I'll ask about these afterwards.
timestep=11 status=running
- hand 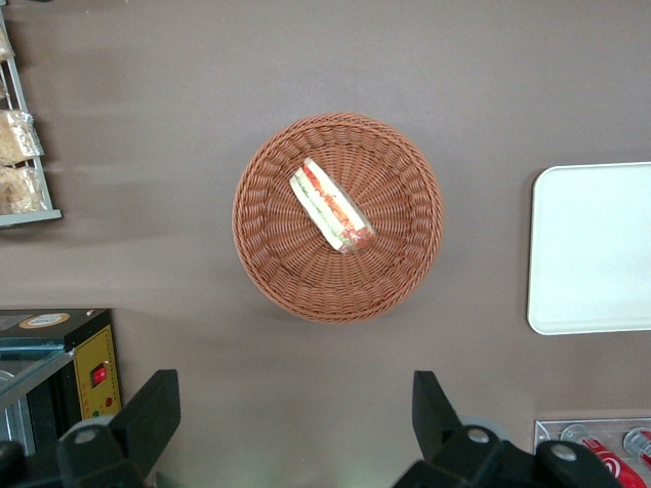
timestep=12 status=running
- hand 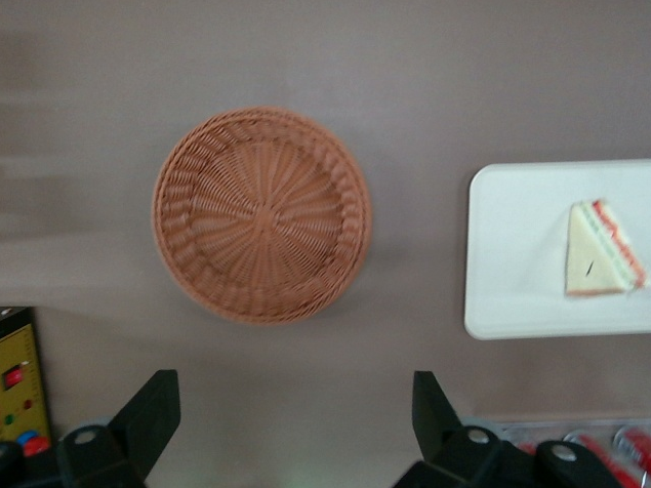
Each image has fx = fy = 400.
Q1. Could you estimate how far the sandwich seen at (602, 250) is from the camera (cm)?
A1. 54.9 centimetres

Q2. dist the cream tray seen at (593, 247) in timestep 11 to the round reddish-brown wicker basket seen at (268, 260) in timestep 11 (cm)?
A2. 50.0 centimetres

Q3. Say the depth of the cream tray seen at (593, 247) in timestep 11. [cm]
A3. 60.7 centimetres

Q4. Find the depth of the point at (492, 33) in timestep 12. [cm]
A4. 54.0 centimetres

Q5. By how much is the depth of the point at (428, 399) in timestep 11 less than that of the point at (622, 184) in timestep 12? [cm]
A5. 45.4 centimetres

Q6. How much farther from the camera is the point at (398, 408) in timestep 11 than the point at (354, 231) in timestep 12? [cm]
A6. 11.4 centimetres

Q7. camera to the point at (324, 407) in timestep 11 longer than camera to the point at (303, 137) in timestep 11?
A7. yes

